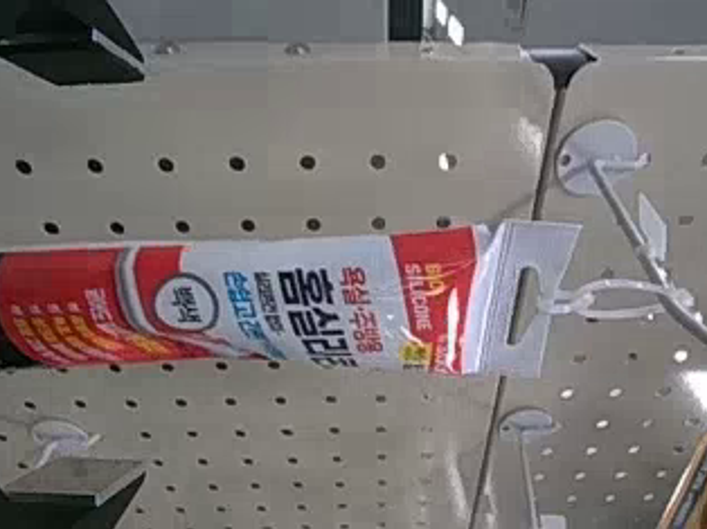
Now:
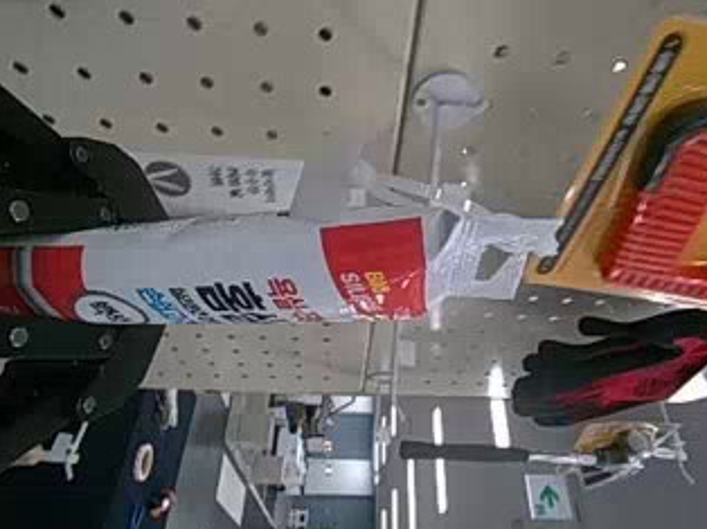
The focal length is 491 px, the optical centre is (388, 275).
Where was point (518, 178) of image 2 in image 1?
[592, 467]
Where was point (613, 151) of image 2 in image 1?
[689, 508]
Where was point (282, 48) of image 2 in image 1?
[397, 407]
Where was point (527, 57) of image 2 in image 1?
[591, 394]
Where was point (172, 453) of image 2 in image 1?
out of view
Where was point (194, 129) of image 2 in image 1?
[319, 459]
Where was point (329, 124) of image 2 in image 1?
[430, 447]
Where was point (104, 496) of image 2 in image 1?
out of view
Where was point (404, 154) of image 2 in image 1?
[492, 460]
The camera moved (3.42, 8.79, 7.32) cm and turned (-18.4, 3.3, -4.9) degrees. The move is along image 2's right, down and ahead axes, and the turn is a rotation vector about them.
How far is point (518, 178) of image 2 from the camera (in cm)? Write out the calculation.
Match in image 1: (592, 467)
Lens distortion: small
Without the rotation = (592, 467) rotated by (18.4, -3.3, 4.9) degrees = (537, 312)
Disparity in y = 312 − 178 = 134 px
Pixels from centre = 312 − 275 = 37 px
Depth = (focal length × move down − pixels from centre × move ahead) ÷ disparity = (491 × 8.79 − 37 × 7.32) ÷ 134 = (4315.89 − 270.84) ÷ 134 = 4045.05 ÷ 134 = 30.2 cm
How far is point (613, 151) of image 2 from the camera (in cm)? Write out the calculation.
Match in image 1: (689, 508)
Lens distortion: small
Without the rotation = (689, 508) rotated by (18.4, -3.3, 4.9) degrees = (613, 351)
Disparity in y = 351 − 151 = 200 px
Pixels from centre = 351 − 275 = 76 px
Depth = (focal length × move down − pixels from centre × move ahead) ÷ disparity = (491 × 8.79 − 76 × 7.32) ÷ 200 = (4315.89 − 556.32) ÷ 200 = 3759.57 ÷ 200 = 18.8 cm
